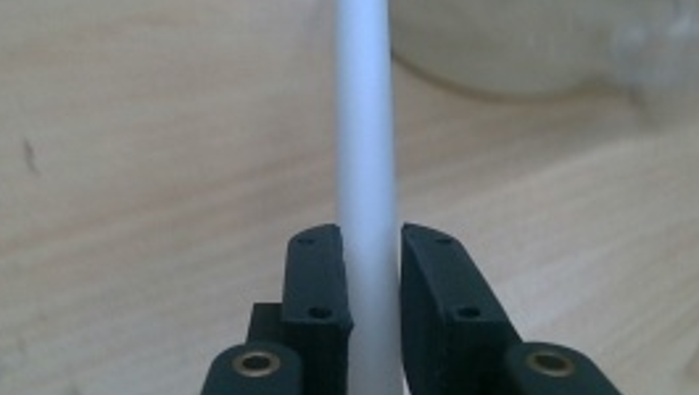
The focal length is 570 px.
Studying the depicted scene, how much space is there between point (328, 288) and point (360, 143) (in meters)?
0.05

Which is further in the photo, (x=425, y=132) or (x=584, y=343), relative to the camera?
(x=425, y=132)

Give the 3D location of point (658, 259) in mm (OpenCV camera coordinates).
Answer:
(119, 24, 228)

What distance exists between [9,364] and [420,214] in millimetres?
153

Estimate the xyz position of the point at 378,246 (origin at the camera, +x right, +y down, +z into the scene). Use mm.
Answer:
(6, 10, 114)

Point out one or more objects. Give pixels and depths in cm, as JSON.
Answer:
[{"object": "tube", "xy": [365, 125], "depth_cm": 12.8}]

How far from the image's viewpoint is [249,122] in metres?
0.24

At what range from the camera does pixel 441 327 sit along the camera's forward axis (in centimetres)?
7.9

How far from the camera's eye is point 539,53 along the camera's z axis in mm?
247

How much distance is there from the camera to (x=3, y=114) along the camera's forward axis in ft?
0.74

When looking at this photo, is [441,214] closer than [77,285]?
No

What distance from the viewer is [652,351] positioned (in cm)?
20.4

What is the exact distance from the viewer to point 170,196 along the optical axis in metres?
0.21

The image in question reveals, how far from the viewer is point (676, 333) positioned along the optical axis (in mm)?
210

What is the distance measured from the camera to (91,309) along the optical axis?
0.604ft

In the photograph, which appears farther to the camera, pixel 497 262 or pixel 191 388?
pixel 497 262

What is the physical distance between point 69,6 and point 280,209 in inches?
5.97

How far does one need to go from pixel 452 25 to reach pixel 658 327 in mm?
141
